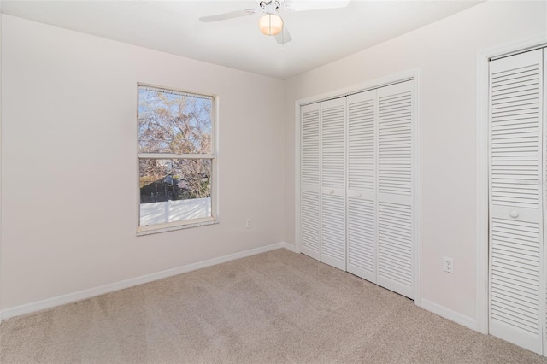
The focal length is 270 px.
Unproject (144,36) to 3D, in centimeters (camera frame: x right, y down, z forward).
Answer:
(-121, -136, 251)

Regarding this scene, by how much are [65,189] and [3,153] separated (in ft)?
1.61

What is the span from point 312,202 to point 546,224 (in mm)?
2200

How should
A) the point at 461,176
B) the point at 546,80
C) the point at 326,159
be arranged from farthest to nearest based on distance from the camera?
the point at 326,159 > the point at 461,176 > the point at 546,80

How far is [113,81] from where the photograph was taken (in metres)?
2.62

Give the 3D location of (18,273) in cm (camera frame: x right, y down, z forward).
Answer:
(-213, 76, 224)

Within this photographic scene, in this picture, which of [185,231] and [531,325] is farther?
[185,231]

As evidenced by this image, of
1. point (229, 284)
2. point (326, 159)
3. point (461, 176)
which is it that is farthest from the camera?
point (326, 159)

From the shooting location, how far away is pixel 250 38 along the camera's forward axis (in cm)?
255

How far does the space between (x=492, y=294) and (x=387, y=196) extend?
3.52 ft

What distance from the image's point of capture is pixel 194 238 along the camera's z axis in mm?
3178

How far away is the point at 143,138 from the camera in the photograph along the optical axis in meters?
2.87

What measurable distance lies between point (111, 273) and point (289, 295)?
176 cm

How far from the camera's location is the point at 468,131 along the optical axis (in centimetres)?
204

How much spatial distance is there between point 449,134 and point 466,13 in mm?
907

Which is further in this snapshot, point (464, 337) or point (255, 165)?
point (255, 165)

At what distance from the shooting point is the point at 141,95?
2.84 metres

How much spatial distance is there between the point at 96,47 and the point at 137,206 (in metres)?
1.57

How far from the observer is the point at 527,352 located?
178 centimetres

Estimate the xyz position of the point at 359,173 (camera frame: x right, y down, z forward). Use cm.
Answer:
(93, -9, 291)

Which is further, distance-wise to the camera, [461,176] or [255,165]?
[255,165]

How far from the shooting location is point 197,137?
128 inches

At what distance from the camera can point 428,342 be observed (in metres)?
1.88
